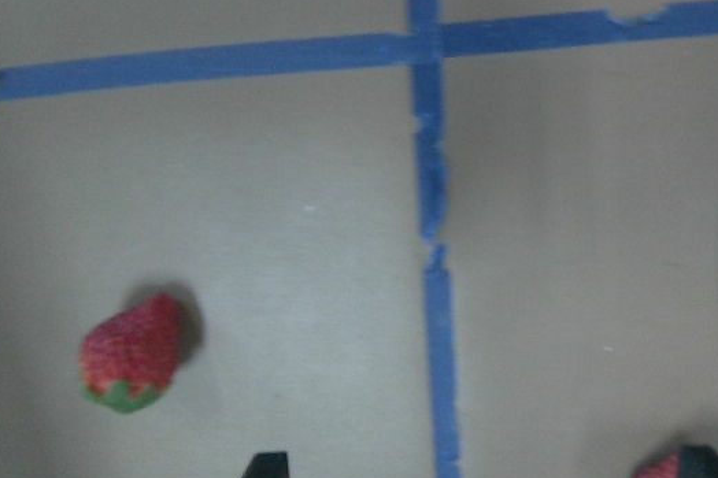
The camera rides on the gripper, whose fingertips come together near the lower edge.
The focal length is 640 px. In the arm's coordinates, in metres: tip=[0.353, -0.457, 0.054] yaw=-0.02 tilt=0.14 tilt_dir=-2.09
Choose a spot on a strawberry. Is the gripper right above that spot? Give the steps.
Strawberry: pixel (129, 355)
Going straight down, the gripper lands at: (479, 362)
Gap right in the picture ≈ -0.114 m
Gap up in the picture ≈ 0.010 m
Picture right, in the arm's axes = (cos(yaw), sin(yaw)) = (cos(-0.02), sin(-0.02)) = (1.000, -0.020)
Picture up, in the arm's axes = (-sin(yaw), cos(yaw)) = (0.020, 1.000)
Move = gap right × picture right + gap up × picture up = -0.114 × (1.000, -0.020) + 0.010 × (0.020, 1.000) = (-0.114, 0.012) m
New position = tip + move = (0.353, -0.457) + (-0.114, 0.012) = (0.239, -0.445) m
Distance to move = √((-0.114)² + 0.012²) = 0.115 m
Lined up (within 0.02 m)? 0.115 ≥ 0.02, so no
